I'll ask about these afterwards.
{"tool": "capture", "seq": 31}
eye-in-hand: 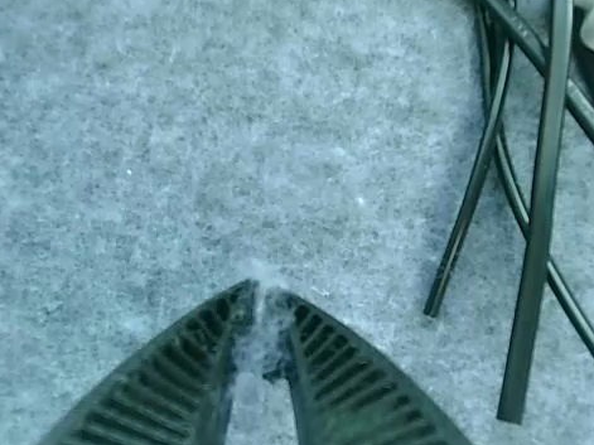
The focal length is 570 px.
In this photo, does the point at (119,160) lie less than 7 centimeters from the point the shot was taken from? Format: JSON {"estimate": false}
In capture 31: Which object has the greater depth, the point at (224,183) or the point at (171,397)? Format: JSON {"estimate": "point at (224,183)"}
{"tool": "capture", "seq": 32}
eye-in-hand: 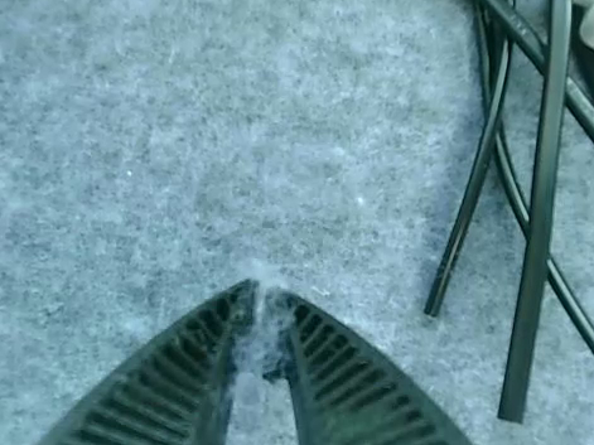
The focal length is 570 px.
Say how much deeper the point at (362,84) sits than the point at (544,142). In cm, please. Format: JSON {"estimate_cm": 2.4}
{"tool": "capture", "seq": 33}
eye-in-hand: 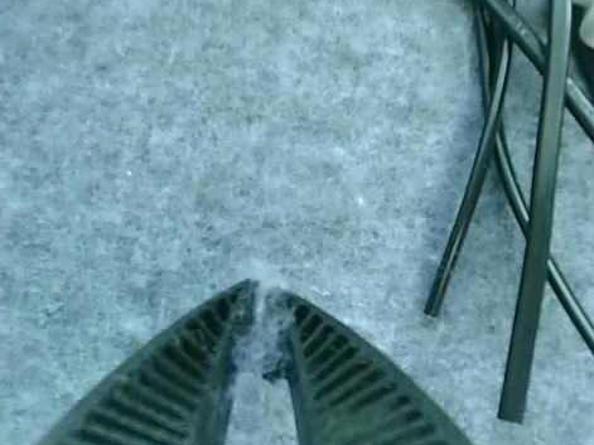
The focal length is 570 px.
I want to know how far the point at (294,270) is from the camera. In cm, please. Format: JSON {"estimate_cm": 14.7}
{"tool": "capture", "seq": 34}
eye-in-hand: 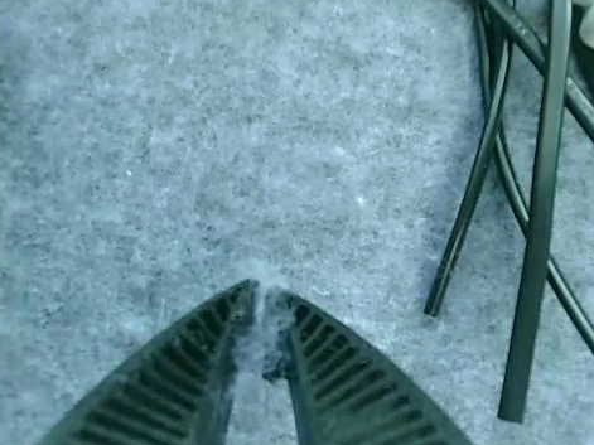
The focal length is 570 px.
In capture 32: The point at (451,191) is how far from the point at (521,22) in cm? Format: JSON {"estimate_cm": 4.5}
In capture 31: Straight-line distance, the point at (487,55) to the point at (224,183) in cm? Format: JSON {"estimate_cm": 7.8}
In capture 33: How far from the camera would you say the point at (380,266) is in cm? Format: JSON {"estimate_cm": 14.7}
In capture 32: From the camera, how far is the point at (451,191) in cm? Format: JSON {"estimate_cm": 14.9}
